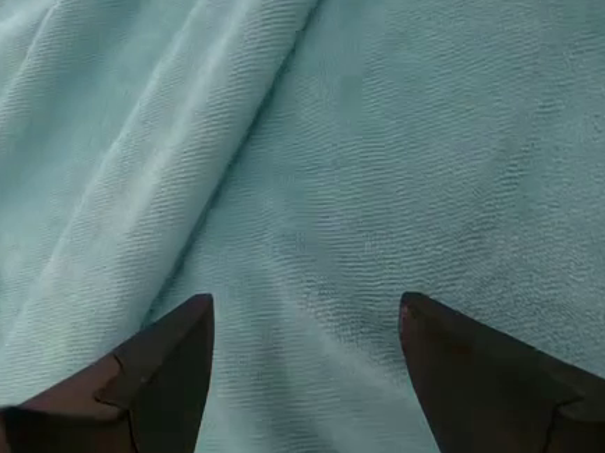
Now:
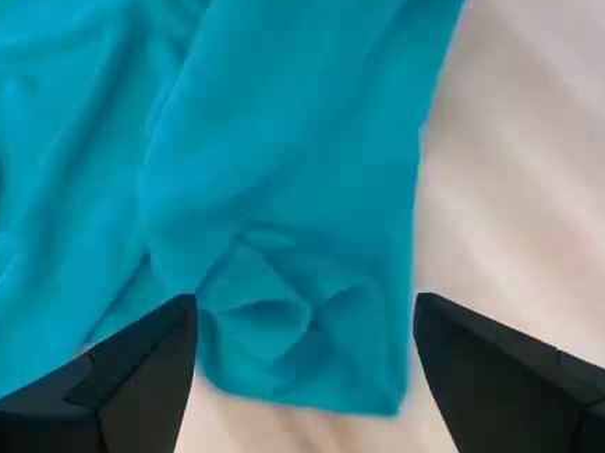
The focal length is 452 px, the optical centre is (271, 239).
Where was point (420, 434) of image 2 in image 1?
out of view
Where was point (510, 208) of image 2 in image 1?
out of view
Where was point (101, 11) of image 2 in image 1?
out of view
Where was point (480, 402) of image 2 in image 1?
on the gripper
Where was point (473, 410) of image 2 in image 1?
on the gripper
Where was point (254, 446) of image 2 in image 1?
out of view
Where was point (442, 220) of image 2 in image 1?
out of view
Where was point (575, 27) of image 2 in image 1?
out of view
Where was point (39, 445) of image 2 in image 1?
on the gripper
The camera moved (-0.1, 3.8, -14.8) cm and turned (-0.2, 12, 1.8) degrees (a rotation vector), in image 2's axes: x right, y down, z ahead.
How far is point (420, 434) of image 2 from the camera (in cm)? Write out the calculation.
Match in image 1: out of view, so can't triangulate
Estimated depth ≈ 23.5 cm
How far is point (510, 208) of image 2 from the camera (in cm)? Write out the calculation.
Match in image 1: out of view, so can't triangulate
Estimated depth ≈ 24.2 cm
